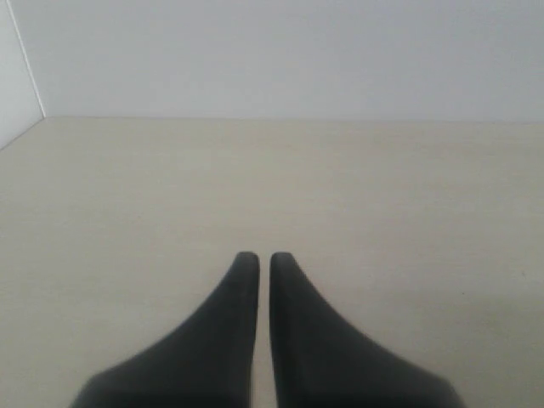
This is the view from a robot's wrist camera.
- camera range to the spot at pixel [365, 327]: 13.3 inches
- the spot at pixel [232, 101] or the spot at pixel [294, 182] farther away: the spot at pixel [232, 101]
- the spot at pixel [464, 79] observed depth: 25.1 inches
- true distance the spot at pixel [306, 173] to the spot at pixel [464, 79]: 11.7 inches
